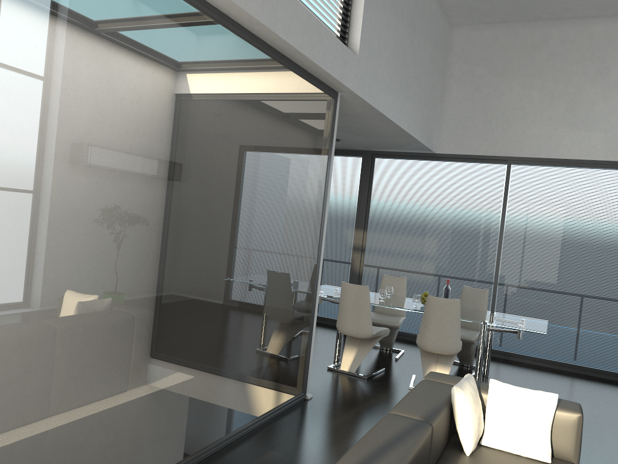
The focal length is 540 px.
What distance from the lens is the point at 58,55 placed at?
7.02 feet

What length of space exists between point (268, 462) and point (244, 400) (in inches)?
19.0

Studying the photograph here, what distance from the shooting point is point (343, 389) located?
508 centimetres

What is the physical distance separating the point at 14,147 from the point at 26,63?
0.32m

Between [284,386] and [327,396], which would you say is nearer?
[284,386]

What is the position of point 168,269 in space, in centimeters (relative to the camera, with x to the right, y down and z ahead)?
(-76, 20, 288)

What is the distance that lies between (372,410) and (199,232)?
8.04 feet

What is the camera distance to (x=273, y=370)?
4122 millimetres

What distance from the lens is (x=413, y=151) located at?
765 cm

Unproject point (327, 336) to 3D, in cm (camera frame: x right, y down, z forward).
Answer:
(25, 144, 740)

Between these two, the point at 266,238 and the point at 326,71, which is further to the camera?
the point at 326,71

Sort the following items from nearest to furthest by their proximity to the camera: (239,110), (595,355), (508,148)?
1. (239,110)
2. (595,355)
3. (508,148)

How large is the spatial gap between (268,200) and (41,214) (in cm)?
181

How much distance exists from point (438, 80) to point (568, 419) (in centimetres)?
531

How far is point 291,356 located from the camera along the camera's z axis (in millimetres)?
4377

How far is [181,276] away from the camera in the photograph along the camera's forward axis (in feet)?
9.80

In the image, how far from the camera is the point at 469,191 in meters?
7.43

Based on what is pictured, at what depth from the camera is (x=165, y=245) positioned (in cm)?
284

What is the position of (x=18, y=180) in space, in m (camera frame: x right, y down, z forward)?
(-1.11, -0.20, 2.04)

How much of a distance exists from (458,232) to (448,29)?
2850 mm

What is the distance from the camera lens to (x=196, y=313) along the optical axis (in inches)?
124

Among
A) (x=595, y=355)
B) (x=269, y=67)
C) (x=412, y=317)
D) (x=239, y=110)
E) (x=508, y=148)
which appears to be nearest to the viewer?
(x=239, y=110)

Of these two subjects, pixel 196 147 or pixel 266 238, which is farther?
pixel 266 238
